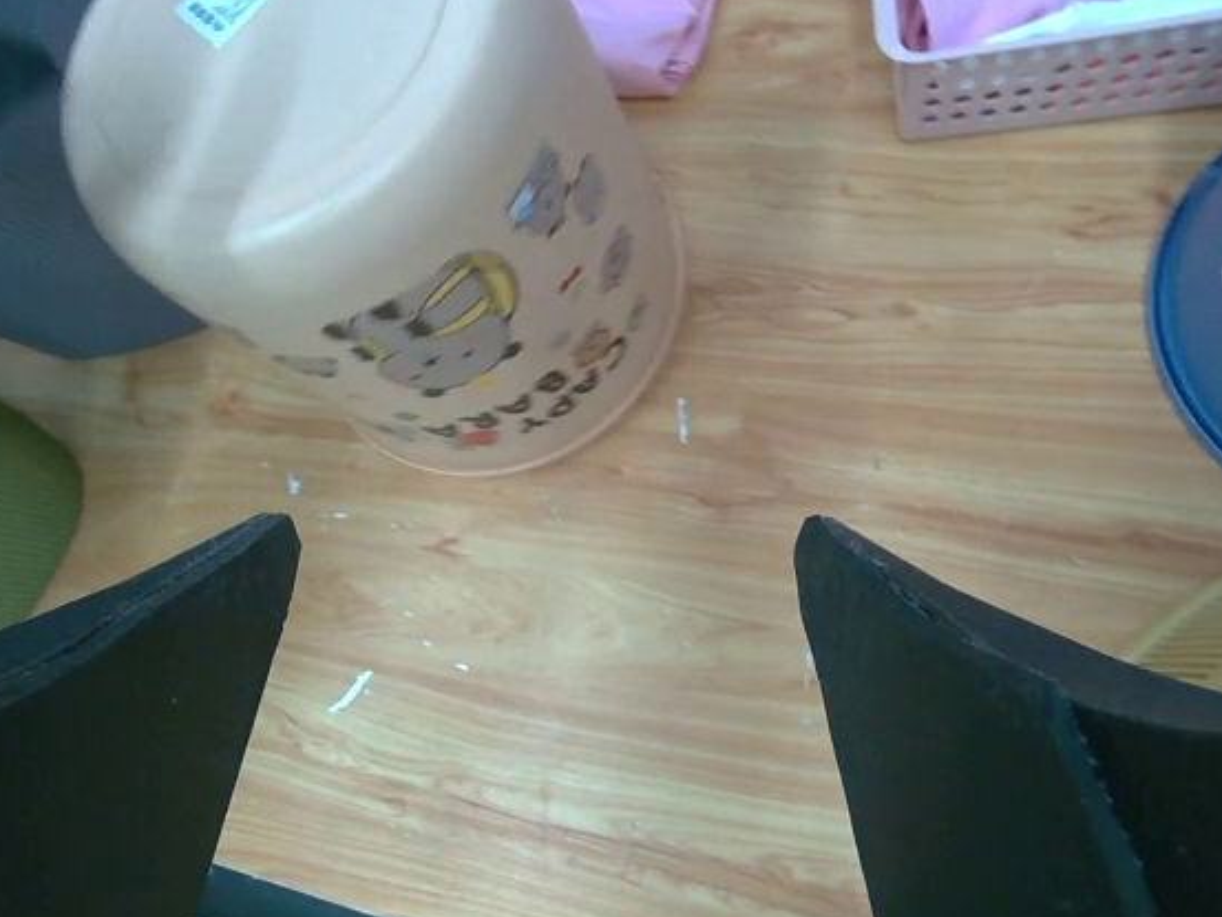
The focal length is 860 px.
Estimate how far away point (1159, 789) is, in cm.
5.8
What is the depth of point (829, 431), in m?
0.46
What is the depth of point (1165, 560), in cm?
40.2
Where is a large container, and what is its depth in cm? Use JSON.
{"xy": [348, 133], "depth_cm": 29.0}
